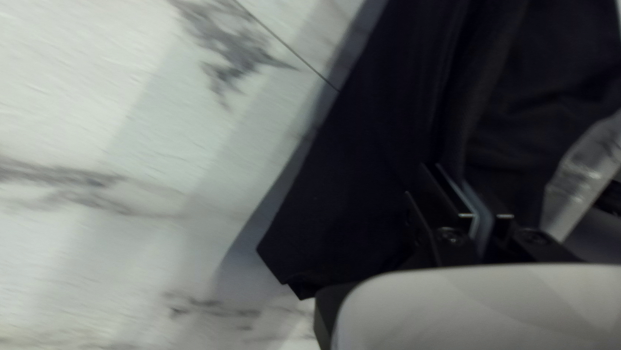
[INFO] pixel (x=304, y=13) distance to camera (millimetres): 241
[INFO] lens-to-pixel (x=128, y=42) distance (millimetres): 194
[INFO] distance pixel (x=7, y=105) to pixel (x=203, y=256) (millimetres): 152
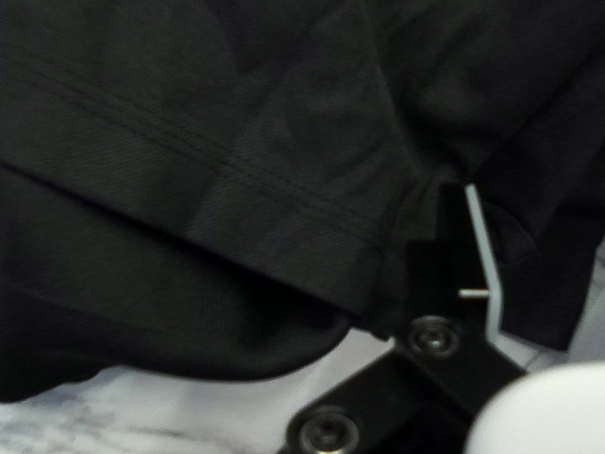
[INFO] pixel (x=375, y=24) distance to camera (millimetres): 223
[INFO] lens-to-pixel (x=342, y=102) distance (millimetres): 183
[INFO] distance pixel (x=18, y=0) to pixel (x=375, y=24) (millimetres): 107
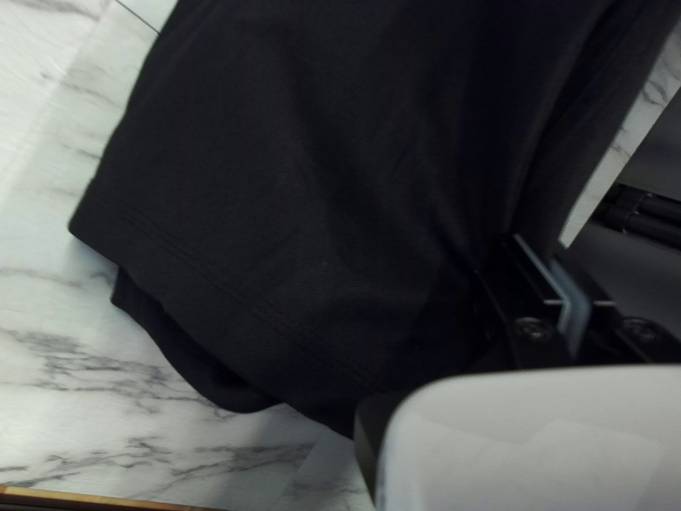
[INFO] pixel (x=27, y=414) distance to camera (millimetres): 287
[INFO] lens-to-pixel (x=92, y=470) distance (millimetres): 326
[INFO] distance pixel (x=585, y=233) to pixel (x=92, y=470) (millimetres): 504
